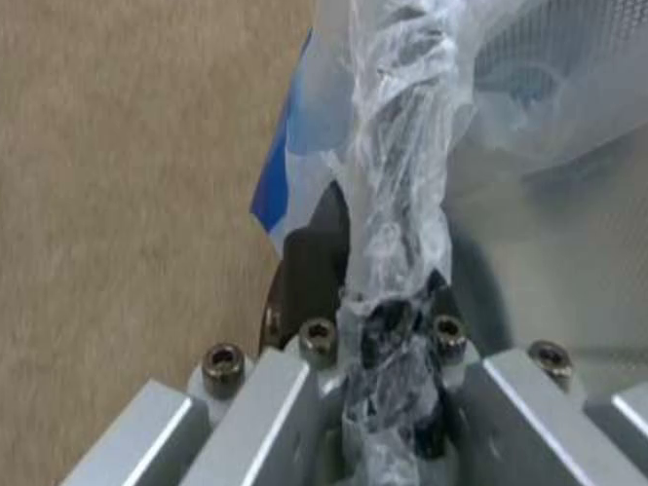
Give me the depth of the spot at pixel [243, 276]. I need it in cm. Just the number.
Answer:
44.2
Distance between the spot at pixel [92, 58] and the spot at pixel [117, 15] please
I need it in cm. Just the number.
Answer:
4.8
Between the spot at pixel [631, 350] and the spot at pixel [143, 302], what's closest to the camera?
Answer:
spot at pixel [631, 350]
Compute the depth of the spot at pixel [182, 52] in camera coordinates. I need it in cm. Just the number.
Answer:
47.9
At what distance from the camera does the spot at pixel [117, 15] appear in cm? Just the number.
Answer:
46.1
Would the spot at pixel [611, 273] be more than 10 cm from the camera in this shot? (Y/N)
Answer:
Y
